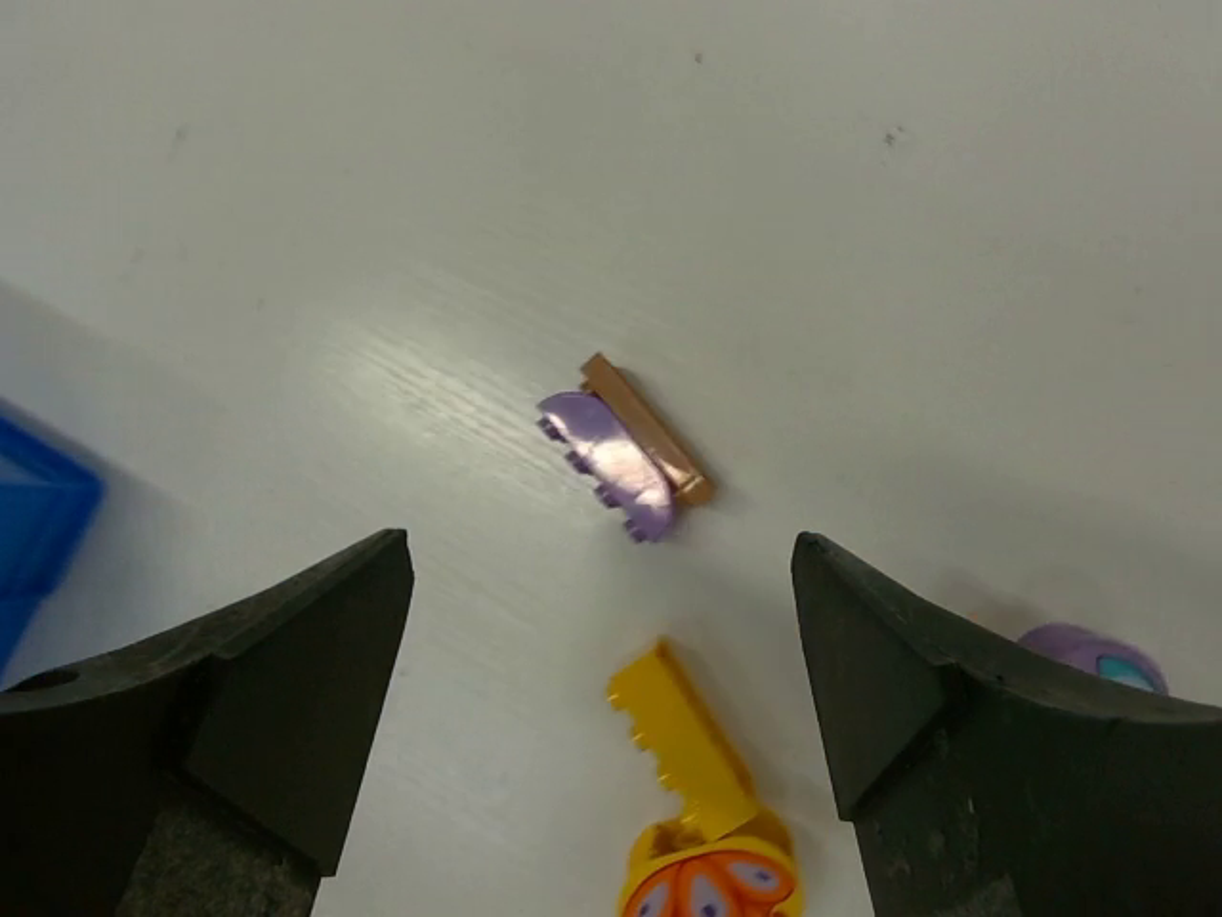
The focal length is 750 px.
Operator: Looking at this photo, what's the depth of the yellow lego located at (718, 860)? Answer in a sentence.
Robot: The yellow lego located at (718, 860) is at a depth of 24.5cm.
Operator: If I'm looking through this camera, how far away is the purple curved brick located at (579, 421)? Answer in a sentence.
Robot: The distance between the lens and the purple curved brick located at (579, 421) is 25.8cm.
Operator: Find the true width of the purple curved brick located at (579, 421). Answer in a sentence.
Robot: The real width of the purple curved brick located at (579, 421) is roughly 1.8cm.
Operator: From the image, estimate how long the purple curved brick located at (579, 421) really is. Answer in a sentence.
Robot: End to end, the purple curved brick located at (579, 421) spans about 6.0cm.
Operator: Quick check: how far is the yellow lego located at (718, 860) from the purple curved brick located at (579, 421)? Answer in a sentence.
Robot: From the yellow lego located at (718, 860) to the purple curved brick located at (579, 421) it is 15.3cm.
